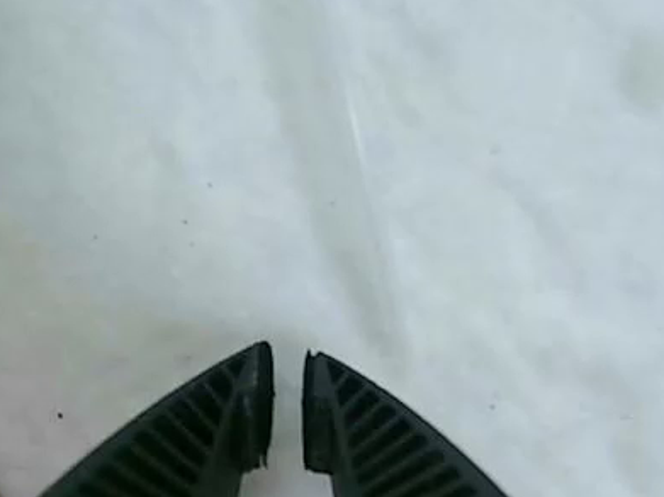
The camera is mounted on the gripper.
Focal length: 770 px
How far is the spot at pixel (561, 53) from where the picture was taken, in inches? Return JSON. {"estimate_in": 4.9}
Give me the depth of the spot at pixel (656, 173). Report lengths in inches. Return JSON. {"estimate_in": 4.9}
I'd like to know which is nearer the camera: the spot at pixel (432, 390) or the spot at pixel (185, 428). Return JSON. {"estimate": "spot at pixel (185, 428)"}
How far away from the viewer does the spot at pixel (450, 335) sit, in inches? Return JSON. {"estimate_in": 5.3}
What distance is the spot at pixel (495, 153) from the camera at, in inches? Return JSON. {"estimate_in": 5.0}
